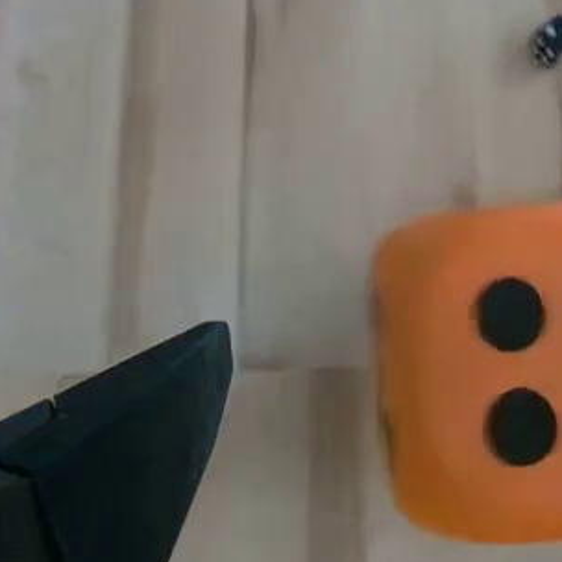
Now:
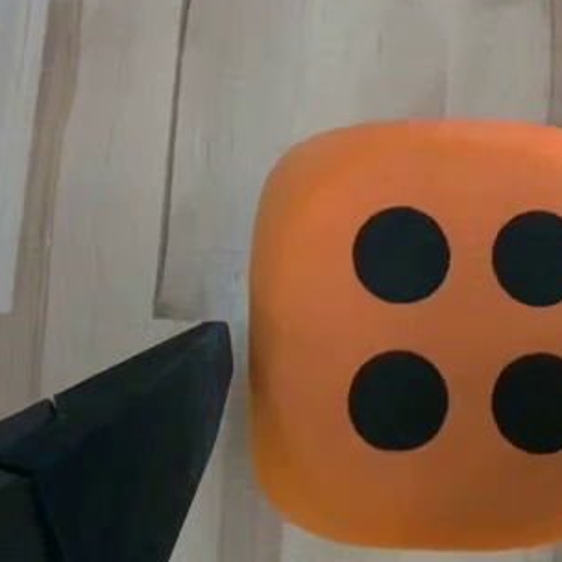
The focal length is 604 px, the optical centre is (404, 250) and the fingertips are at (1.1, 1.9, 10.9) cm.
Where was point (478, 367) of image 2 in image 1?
out of view
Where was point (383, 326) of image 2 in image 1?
[504, 370]
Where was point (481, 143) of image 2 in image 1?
[561, 221]
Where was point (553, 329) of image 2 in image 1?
out of view
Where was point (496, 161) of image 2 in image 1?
out of view
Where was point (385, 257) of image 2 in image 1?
[498, 317]
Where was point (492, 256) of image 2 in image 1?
out of view
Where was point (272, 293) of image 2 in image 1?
[415, 352]
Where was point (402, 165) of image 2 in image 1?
[501, 244]
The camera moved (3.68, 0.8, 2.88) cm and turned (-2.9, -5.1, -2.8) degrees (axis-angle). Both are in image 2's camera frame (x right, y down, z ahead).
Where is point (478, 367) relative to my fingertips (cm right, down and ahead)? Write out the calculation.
Match in image 1: out of view, so can't triangulate
Depth ≈ 10.5 cm
Right of the camera = (x - centre x) × depth / focal length = (478 - 404) × 10.5 / 604 = 1.3 cm
Down from the camera = (y - centre y) × depth / focal length = (367 - 250) × 10.5 / 604 = 2.0 cm
Offset = (right, down, depth) - fingertips = (1.3, 2.0, 10.5) - (1.1, 1.9, 10.9) = (0.2, 0.1, -0.4) cm
Would the fingertips close on that exact spot? yes
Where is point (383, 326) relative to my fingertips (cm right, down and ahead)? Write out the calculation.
Match in image 1: (504, 370)
Lens distortion: small
With the camera's turn undone = (504, 370) rotated by (2.9, 5.1, 2.8) degrees = (554, 347)
Parallax in x = 554 - 383 = 171 px
Pixels from centre = 554 - 404 = 150 px
Depth = (focal length × move right - pixels from centre × move ahead) / parallax = (604 × 3.68 - 150 × 2.88) / 171 = (2222.72 - 432) / 171 = 1790.72 / 171 = 10.5 cm
Right of the camera = (x - centre x) × depth / focal length = (383 - 404) × 10.5 / 604 = -0.4 cm
Down from the camera = (y - centre y) × depth / focal length = (326 - 250) × 10.5 / 604 = 1.3 cm
Offset = (right, down, depth) - fingertips = (-0.4, 1.3, 10.5) - (1.1, 1.9, 10.9) = (-1.5, -0.6, -0.4) cm
Would the fingertips close on that exact spot? yes
